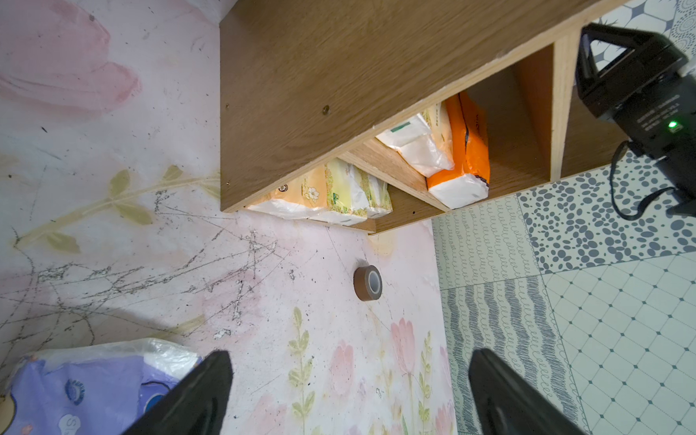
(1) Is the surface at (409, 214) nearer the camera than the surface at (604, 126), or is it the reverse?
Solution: The surface at (604, 126)
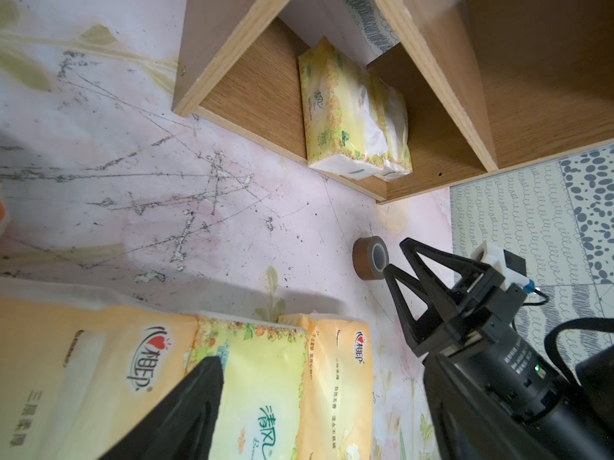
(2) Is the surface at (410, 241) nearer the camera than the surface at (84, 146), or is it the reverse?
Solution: The surface at (84, 146)
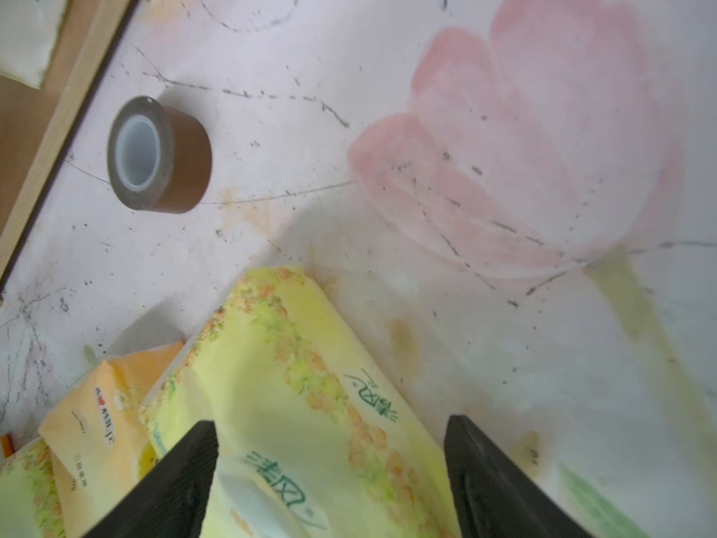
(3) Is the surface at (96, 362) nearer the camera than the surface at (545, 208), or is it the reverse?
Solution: The surface at (545, 208)
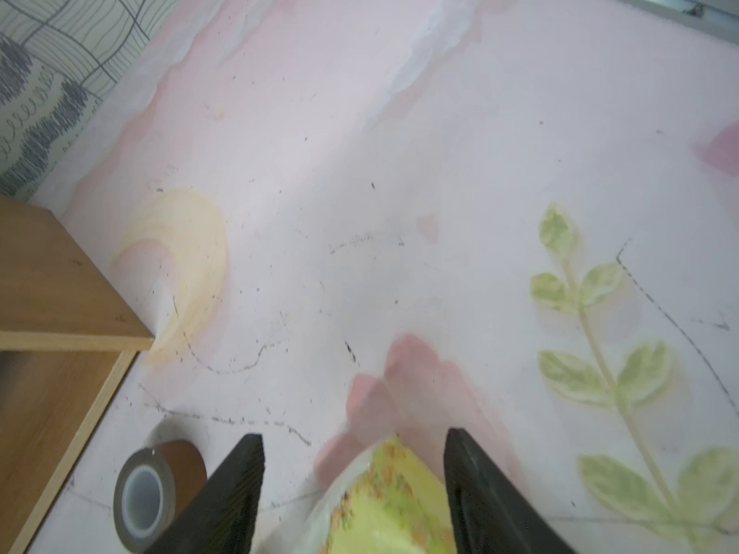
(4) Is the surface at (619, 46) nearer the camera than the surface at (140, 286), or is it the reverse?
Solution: The surface at (619, 46)
